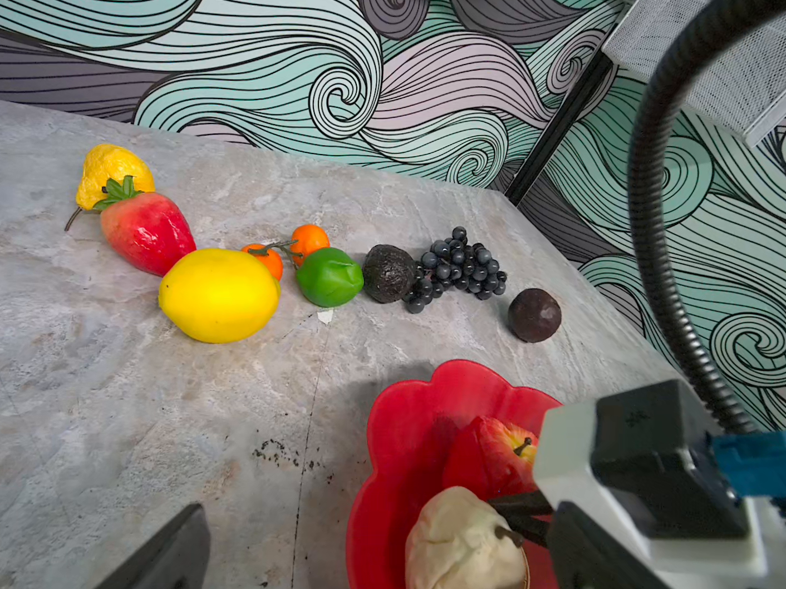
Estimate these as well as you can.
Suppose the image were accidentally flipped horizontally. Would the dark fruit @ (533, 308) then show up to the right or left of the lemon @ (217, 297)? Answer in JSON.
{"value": "left"}

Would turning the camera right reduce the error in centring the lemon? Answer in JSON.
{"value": "no"}

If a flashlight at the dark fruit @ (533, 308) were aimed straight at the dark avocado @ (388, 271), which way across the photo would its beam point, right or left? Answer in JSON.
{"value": "left"}

